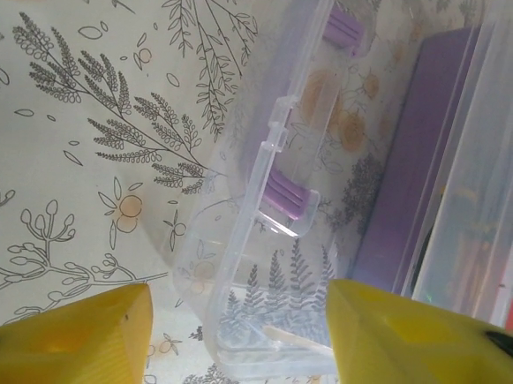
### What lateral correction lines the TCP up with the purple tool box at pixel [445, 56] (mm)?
right: 165 mm

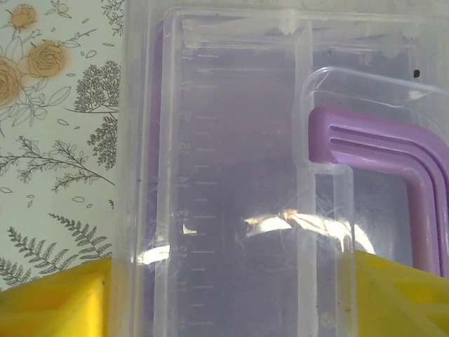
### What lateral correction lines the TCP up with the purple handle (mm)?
right: 85 mm

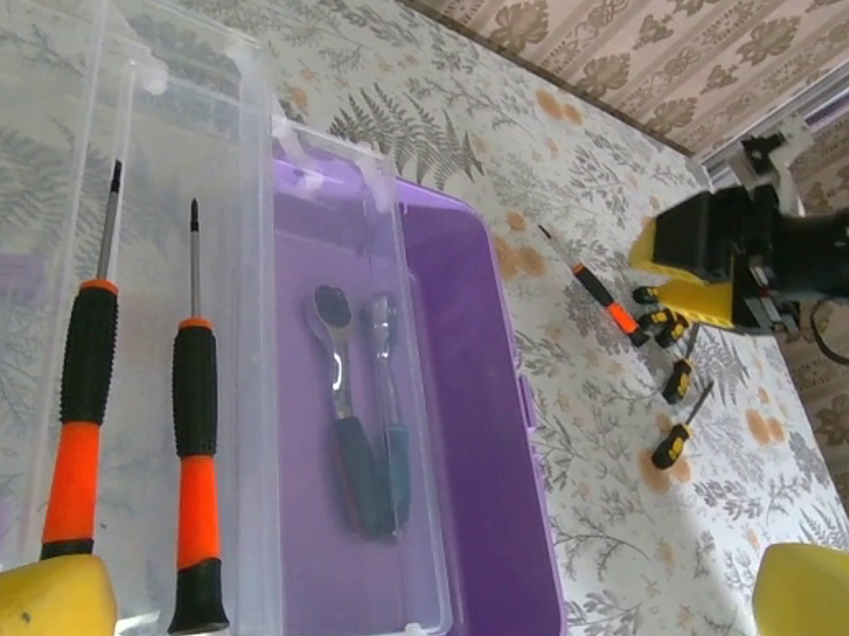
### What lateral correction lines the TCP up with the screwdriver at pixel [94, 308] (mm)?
left: 98 mm

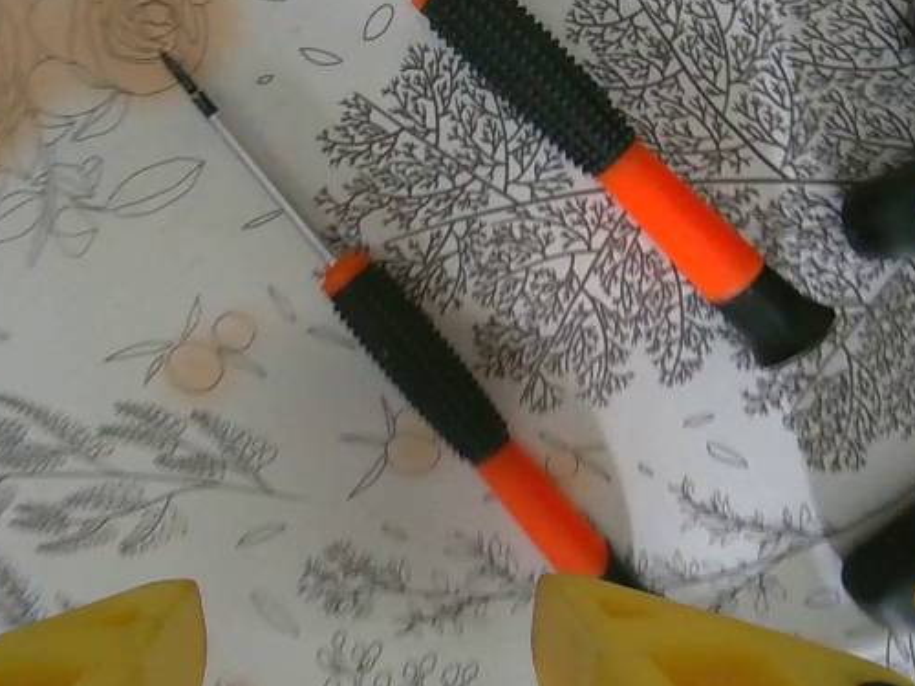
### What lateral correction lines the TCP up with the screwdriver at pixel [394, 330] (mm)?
right: 5 mm

